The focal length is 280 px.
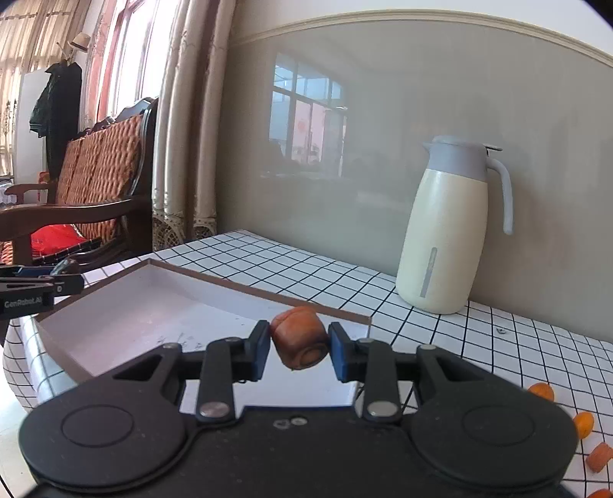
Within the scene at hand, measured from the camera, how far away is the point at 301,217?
661mm

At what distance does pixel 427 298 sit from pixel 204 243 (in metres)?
0.472

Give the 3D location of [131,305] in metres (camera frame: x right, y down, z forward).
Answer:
(-0.234, 0.062, 0.348)

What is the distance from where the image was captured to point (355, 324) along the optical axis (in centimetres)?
31.8

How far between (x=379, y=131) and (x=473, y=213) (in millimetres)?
260

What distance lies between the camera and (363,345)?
0.331 feet

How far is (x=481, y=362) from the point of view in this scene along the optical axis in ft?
0.991

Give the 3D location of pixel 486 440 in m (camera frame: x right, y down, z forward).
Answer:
(0.038, 0.036, 0.040)

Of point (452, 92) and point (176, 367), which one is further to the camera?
point (452, 92)

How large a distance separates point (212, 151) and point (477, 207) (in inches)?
24.82

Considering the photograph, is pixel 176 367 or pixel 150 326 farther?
pixel 150 326

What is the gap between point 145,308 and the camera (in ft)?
1.142

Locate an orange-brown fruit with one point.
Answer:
[301, 341]

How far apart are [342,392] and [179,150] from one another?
0.682 m

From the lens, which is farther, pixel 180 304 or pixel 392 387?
pixel 180 304

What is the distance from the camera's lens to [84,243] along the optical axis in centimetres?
76.8

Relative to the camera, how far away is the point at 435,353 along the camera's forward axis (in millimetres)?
84

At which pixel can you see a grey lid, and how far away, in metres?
(457, 159), 0.352 metres

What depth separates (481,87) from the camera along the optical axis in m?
0.373
